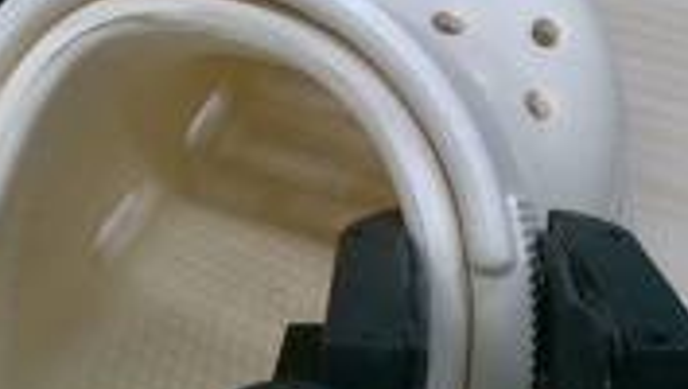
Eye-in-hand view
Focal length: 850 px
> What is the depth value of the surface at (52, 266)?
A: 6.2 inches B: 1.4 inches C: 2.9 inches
A
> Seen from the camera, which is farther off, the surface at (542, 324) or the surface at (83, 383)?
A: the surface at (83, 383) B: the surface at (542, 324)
A
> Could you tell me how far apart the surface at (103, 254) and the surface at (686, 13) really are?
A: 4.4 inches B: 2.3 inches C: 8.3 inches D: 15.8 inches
C
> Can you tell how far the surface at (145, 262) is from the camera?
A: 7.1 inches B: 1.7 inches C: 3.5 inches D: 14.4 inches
A
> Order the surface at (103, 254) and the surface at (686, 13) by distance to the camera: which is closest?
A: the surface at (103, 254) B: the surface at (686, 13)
A
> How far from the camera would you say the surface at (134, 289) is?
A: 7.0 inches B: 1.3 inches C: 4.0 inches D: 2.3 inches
A
